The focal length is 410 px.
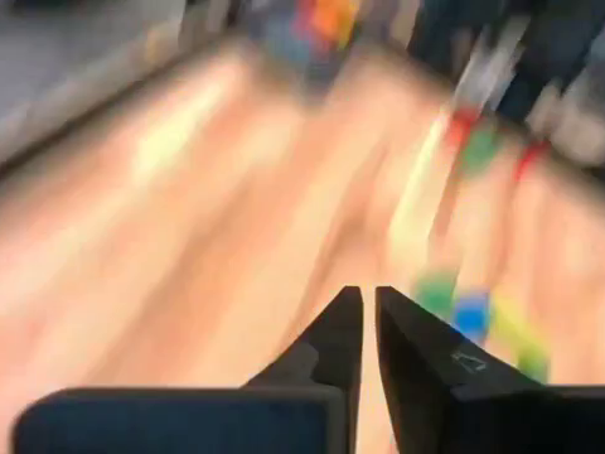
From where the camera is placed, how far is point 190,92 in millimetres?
436

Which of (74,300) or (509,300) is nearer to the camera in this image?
(74,300)

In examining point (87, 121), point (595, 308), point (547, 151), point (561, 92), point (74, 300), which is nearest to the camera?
point (74, 300)

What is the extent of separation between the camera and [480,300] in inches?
16.12

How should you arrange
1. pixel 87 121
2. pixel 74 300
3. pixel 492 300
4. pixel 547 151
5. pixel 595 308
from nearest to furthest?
pixel 74 300 → pixel 87 121 → pixel 492 300 → pixel 595 308 → pixel 547 151

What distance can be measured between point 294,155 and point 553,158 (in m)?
0.44

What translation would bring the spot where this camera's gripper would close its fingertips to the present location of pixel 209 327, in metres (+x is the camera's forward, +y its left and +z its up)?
(0.200, 0.087, -0.054)

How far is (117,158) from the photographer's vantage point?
1.194 ft

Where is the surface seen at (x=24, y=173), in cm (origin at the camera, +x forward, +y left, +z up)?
(32.8, 21.3, 4.1)

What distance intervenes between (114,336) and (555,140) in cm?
67.4

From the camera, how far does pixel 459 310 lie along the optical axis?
15.21 inches

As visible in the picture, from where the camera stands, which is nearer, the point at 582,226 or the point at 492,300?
the point at 492,300

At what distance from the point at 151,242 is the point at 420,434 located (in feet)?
0.98

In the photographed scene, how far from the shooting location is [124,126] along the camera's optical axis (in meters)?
0.38

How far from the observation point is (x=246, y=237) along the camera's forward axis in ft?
1.19

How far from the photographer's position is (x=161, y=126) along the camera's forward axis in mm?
399

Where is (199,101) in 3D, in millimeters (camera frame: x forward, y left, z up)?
(434, 106, 131)

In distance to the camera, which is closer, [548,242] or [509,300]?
[509,300]

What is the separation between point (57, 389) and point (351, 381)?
10.38 inches

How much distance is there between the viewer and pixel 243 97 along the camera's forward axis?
1.512 ft

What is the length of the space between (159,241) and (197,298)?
56mm

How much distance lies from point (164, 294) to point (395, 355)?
26.1 centimetres

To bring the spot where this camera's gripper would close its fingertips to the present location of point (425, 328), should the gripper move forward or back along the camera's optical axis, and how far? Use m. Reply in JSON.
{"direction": "back", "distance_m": 0.031}

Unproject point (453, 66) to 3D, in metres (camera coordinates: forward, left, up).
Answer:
(0.646, -0.245, 0.261)

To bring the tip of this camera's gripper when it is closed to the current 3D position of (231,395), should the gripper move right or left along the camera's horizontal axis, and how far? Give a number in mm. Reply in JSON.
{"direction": "left", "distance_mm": 24}

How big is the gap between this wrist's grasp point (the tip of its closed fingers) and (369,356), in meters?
0.25

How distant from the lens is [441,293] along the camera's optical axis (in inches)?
15.73
